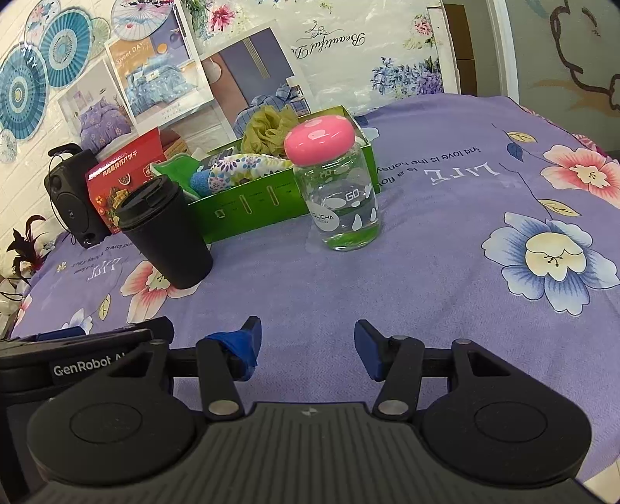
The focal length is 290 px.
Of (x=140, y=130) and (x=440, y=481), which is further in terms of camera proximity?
(x=140, y=130)

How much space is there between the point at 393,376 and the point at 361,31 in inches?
23.66

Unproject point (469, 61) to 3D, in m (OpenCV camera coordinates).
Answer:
(0.835, -1.009, 1.105)

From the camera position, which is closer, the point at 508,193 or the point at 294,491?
the point at 294,491

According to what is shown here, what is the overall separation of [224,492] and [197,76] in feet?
2.077

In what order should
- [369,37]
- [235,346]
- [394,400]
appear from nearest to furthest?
[394,400]
[235,346]
[369,37]

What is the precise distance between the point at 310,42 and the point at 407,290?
19.91 inches

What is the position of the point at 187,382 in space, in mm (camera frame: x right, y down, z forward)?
(-98, 102, 199)

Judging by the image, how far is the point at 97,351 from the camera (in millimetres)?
107

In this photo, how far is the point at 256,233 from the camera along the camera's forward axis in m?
0.371

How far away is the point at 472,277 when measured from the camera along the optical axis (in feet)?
0.674

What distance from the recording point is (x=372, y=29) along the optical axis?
0.435 m

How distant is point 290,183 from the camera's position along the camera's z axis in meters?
0.337

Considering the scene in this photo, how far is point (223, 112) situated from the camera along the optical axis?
0.552 m

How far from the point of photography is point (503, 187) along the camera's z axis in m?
0.284

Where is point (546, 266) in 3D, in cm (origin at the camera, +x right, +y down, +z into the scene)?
(19.8, 1.2, 18.4)

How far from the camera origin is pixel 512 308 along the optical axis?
0.172 metres

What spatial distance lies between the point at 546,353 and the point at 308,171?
0.241 meters

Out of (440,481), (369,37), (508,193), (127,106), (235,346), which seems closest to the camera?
(440,481)

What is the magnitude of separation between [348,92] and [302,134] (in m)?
0.378

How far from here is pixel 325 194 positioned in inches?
10.18

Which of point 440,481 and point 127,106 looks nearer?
point 440,481

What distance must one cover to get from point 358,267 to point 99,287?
0.426 meters
